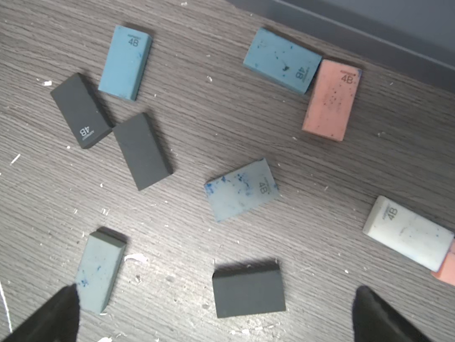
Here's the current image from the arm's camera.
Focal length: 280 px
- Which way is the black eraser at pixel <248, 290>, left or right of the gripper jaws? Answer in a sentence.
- The answer is right.
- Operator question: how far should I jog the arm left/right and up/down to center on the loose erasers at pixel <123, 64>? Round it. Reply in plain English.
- Needs 0.07 meters left and 0.04 meters up to point at the loose erasers at pixel <123, 64>.
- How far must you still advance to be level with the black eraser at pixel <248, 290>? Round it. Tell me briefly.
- Still 0.06 meters.
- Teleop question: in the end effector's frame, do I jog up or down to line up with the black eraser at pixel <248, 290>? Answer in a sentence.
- In the gripper's frame, pointing straight at the black eraser at pixel <248, 290> requires the gripper to move down.
